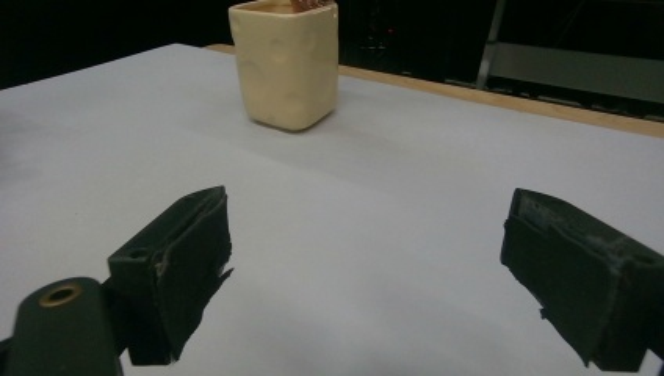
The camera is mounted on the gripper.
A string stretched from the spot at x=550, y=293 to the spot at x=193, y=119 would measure 0.37 metres.
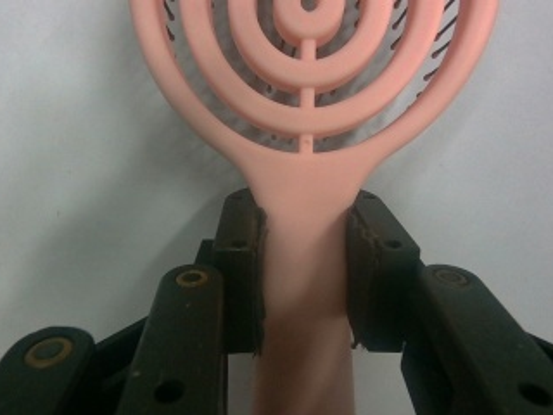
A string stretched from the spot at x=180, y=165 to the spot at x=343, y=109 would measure 0.06 metres.
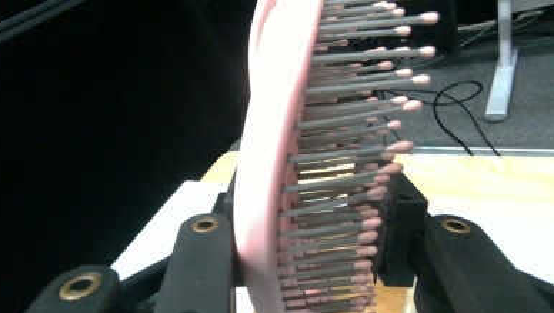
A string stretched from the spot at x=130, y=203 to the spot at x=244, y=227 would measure 1.18 metres.
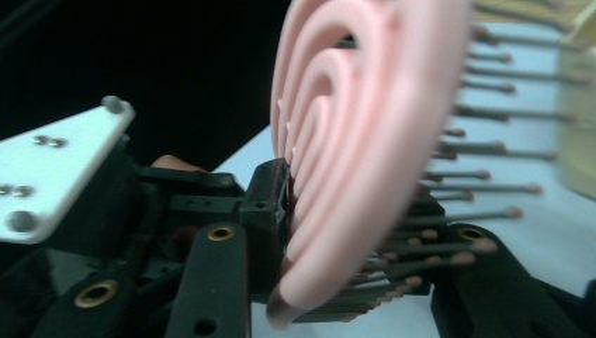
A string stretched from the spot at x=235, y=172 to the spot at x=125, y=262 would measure 0.30 metres.
